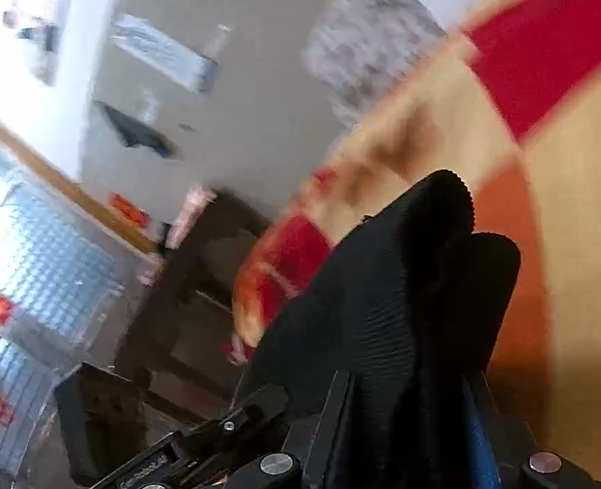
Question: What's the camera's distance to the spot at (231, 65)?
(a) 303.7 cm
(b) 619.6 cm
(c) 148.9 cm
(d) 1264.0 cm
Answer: (c) 148.9 cm

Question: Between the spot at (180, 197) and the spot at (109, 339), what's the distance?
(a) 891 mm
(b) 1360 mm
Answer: (a) 891 mm

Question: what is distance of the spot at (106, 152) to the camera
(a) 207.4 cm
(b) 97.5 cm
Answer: (a) 207.4 cm

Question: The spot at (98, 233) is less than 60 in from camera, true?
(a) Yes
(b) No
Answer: (b) No

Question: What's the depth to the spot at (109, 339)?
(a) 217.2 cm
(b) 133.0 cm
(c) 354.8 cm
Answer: (a) 217.2 cm

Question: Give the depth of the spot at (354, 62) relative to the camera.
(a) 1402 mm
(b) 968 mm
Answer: (b) 968 mm

